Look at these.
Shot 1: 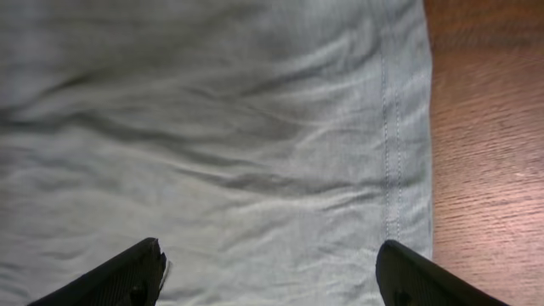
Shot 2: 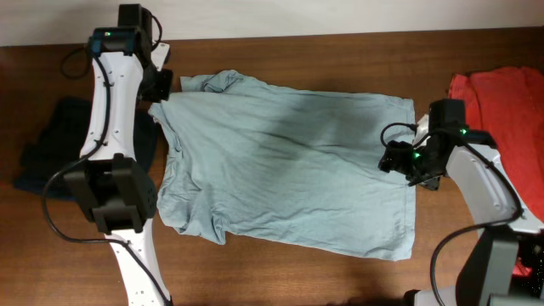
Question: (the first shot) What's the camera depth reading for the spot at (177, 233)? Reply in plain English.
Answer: 19.3 cm or so.

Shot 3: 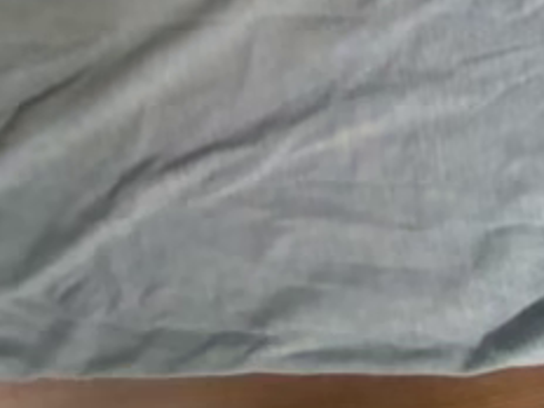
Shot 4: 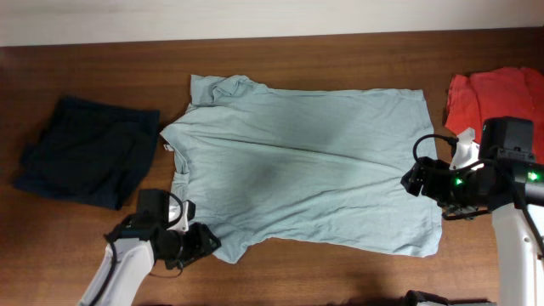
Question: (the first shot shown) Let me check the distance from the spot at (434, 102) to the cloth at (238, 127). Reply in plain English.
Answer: Somewhere around 10.0 cm.

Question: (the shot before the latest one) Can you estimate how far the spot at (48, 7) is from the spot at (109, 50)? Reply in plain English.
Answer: Somewhere around 3.3 cm.

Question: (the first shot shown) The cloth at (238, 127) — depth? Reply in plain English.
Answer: Depth: 15.8 cm.

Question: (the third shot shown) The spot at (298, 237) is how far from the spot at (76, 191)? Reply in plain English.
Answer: I'd say 10.2 cm.

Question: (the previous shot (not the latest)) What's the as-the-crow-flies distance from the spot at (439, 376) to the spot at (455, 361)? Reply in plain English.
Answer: Roughly 1.0 cm.

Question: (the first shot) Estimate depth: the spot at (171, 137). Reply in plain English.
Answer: Estimated at 17.1 cm.

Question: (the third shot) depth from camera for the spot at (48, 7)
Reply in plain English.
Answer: Around 31.2 cm.

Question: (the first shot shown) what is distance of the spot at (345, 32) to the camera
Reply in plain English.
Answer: Approximately 13.0 cm.

